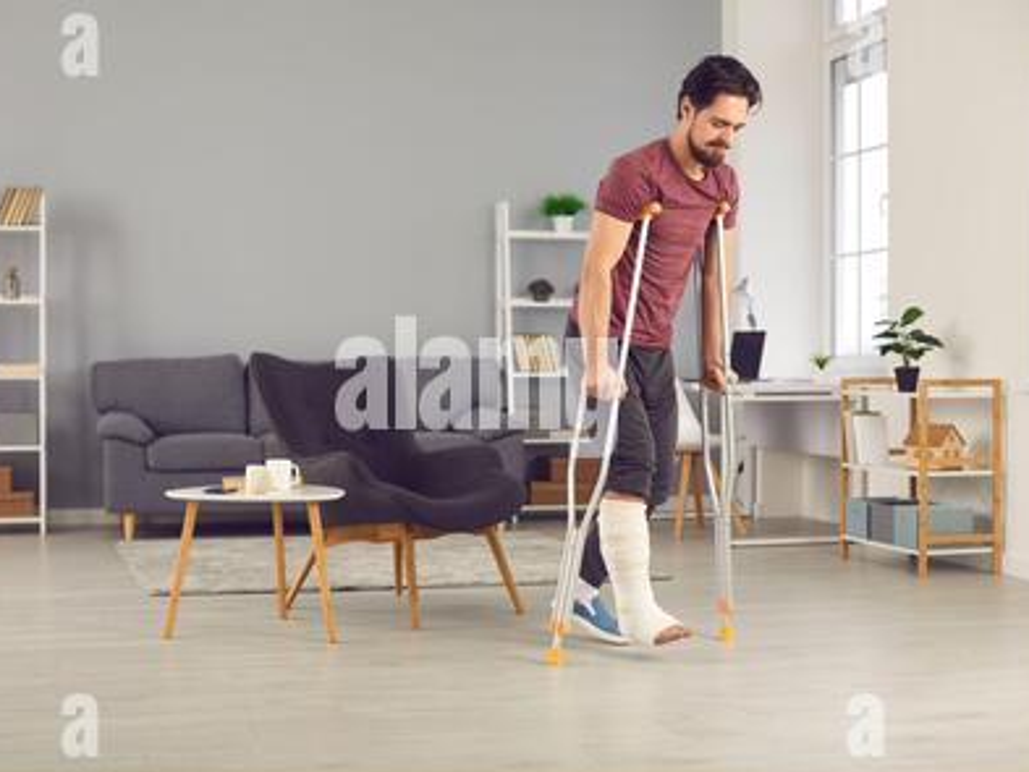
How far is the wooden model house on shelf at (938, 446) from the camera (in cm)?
662.1
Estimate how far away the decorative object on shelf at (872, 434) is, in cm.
692.6
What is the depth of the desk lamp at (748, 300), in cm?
882.0
